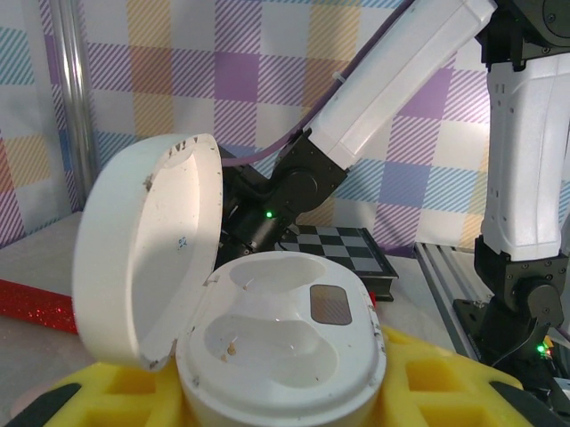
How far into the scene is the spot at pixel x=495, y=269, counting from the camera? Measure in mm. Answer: Depth: 380 mm.
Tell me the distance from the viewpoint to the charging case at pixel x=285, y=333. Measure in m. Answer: Depth: 0.066 m.
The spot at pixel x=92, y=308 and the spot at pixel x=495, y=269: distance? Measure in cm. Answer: It's about 42.4 cm.
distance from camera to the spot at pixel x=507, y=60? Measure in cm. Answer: I'd say 31.1 cm.
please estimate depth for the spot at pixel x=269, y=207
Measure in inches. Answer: It's 13.1 in away.
